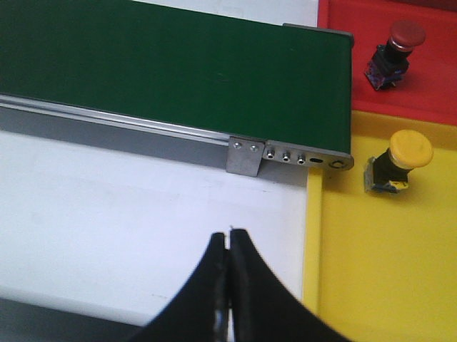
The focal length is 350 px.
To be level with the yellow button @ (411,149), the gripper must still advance 0.201 metres.
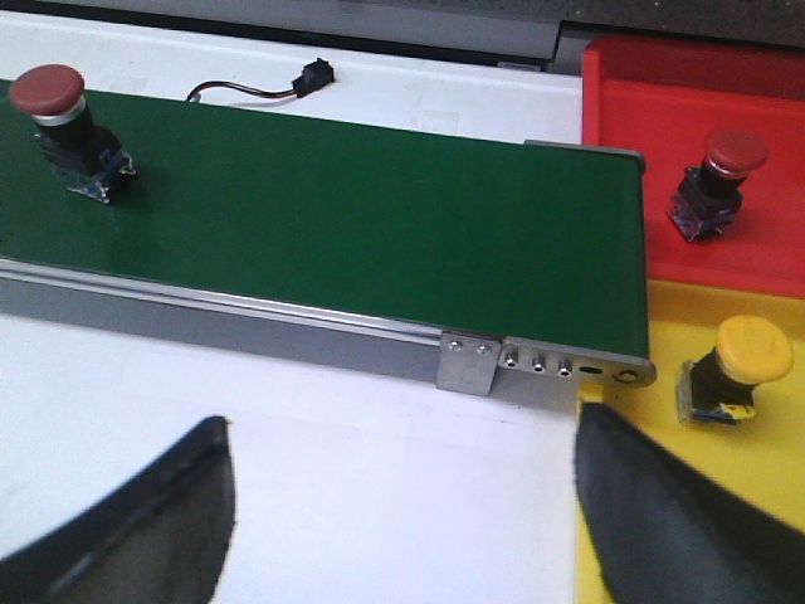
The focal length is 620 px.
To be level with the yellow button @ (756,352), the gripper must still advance 0.193 metres.
